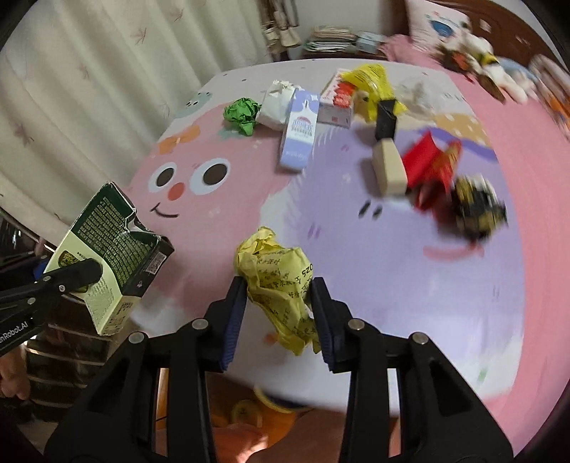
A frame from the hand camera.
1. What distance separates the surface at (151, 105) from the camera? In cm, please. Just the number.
43.1
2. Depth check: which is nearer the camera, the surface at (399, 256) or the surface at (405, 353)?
surface at (405, 353)
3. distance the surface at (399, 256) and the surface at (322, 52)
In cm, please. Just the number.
119.8
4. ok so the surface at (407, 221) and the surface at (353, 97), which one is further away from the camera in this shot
surface at (353, 97)
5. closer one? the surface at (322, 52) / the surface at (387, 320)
surface at (387, 320)
